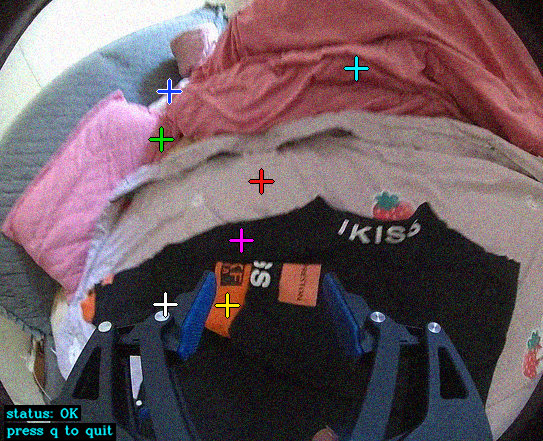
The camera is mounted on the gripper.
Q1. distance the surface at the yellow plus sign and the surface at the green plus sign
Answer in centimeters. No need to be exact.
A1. 57

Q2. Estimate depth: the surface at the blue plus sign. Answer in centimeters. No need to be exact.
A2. 77

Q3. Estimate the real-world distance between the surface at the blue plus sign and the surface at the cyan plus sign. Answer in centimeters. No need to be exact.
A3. 89

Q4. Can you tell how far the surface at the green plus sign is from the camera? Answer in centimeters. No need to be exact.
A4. 55

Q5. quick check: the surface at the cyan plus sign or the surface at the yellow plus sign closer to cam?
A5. surface at the yellow plus sign

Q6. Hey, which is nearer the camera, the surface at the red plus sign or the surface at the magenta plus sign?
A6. surface at the magenta plus sign

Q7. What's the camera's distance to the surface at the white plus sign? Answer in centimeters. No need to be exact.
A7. 24

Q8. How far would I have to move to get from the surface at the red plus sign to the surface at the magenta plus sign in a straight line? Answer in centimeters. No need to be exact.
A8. 11

